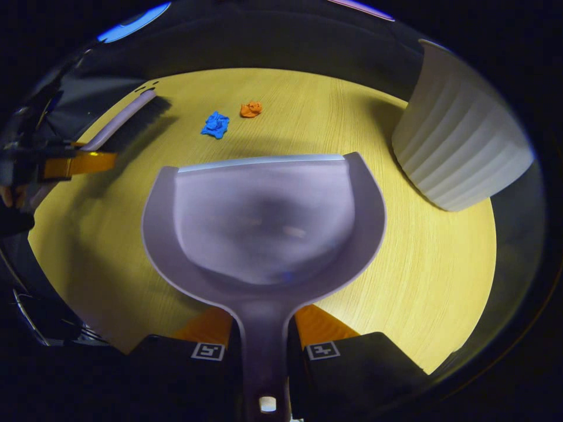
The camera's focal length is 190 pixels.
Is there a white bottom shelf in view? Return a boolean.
false
